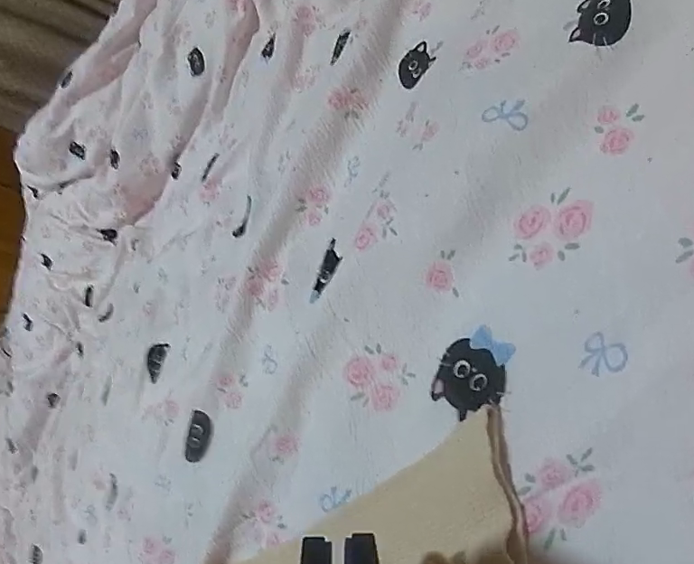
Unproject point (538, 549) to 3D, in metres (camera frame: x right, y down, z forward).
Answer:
(0.054, 0.071, 0.134)

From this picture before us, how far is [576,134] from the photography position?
0.18 m

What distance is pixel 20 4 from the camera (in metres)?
1.60

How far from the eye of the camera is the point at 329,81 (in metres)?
0.34

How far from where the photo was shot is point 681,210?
0.462 ft

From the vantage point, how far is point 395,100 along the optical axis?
0.30 meters

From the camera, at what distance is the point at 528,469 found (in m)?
0.15

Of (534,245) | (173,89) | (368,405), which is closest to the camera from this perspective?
(534,245)

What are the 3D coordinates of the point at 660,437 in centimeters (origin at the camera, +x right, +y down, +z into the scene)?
(8.0, 3.5, 12.1)

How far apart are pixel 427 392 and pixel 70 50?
213.2cm

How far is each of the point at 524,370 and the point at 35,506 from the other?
85.8 cm

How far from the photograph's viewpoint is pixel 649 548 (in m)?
0.11

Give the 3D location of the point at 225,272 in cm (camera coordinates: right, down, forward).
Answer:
(-8.3, -0.8, 38.1)

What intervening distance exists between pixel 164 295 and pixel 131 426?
0.11 m

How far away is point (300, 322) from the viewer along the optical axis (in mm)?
280

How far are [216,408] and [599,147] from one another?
24.4 cm

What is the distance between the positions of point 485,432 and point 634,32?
0.16 m

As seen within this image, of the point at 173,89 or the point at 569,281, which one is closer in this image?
the point at 569,281

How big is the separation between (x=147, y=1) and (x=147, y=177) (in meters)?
0.24

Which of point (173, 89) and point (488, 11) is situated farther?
point (173, 89)

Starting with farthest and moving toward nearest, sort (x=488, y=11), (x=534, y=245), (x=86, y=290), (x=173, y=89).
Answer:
(x=86, y=290), (x=173, y=89), (x=488, y=11), (x=534, y=245)

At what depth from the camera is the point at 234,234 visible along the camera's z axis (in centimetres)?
39.7

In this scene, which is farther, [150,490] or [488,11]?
[150,490]
